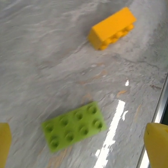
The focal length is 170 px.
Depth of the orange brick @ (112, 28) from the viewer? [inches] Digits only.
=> 7
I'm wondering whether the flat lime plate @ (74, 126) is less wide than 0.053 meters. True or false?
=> true
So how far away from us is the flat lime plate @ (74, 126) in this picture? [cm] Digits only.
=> 18
